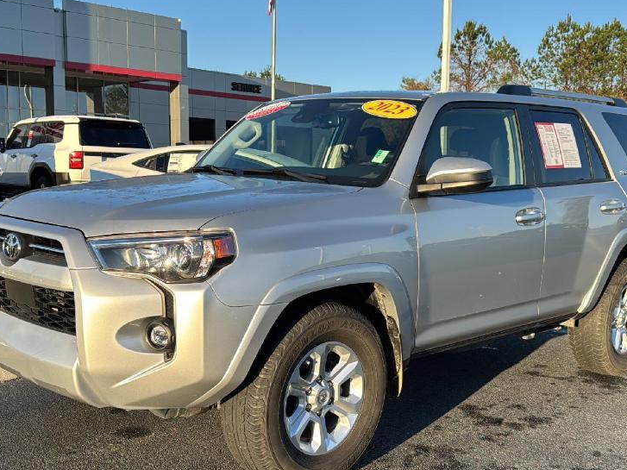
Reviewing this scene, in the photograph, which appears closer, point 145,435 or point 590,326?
point 145,435

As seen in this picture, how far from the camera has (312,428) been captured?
3.53 metres

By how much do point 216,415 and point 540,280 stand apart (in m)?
2.12

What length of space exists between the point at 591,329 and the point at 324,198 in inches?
106

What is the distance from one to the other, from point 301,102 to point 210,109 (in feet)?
129

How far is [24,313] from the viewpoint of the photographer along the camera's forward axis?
3.45 m

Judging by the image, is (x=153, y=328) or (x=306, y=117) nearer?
(x=153, y=328)

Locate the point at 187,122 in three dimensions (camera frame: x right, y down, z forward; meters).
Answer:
(-5.97, -5.36, 36.60)

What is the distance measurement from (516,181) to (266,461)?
2.34 m

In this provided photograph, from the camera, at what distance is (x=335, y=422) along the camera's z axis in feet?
12.0

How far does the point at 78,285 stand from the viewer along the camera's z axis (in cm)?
303

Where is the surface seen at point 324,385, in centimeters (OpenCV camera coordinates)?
(5, 70, 351)

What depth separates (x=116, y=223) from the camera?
3.14 m

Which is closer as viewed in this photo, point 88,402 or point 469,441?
point 88,402

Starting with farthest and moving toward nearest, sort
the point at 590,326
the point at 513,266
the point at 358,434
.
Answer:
the point at 590,326, the point at 513,266, the point at 358,434

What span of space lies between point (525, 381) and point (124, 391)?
3.20 metres

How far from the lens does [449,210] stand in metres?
3.99

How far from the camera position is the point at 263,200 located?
3.42 meters

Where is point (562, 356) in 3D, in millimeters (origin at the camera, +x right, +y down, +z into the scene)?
(1985, 968, 5982)

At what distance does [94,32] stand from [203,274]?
32.3m

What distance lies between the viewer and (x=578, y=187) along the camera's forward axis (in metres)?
4.94

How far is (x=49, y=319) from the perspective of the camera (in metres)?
3.30

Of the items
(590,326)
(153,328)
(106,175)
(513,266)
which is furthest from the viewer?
(106,175)
